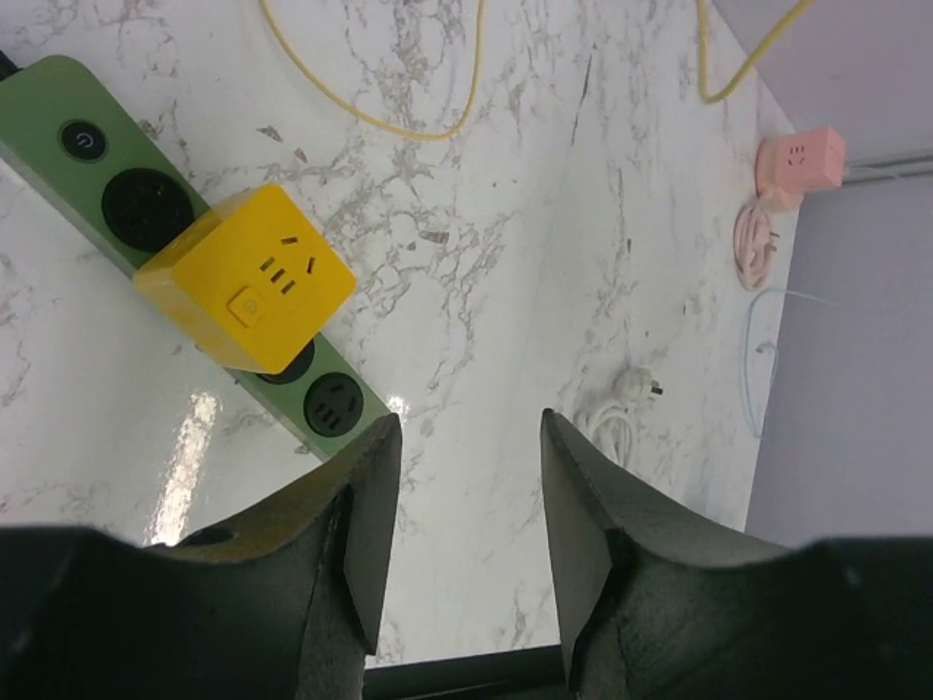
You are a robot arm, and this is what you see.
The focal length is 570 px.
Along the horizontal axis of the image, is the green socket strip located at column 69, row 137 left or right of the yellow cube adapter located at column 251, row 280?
left
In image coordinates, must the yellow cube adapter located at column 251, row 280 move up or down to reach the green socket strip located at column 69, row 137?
up
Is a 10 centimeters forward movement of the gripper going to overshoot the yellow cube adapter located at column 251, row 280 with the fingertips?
yep
